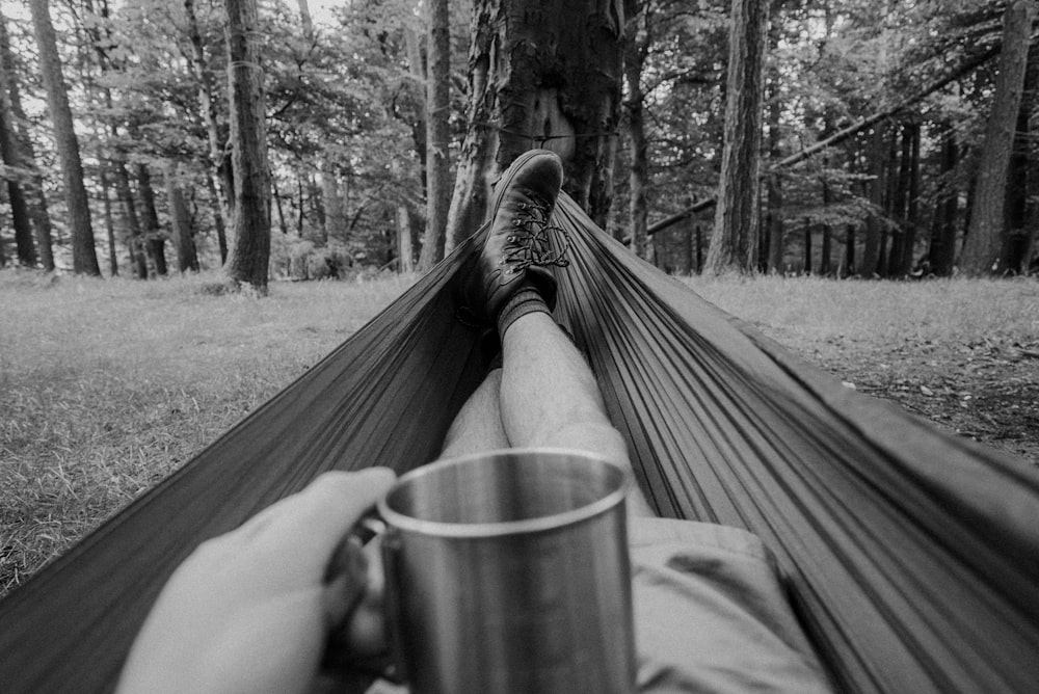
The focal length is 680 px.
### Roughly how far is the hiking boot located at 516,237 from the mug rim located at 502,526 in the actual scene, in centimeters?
65.5 centimeters.

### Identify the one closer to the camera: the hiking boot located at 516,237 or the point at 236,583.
The point at 236,583.

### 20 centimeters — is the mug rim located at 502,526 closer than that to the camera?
No.

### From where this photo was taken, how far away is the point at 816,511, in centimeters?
39.1 centimeters.

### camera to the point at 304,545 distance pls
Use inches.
10.9 inches.

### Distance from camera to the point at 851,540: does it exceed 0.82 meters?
No.

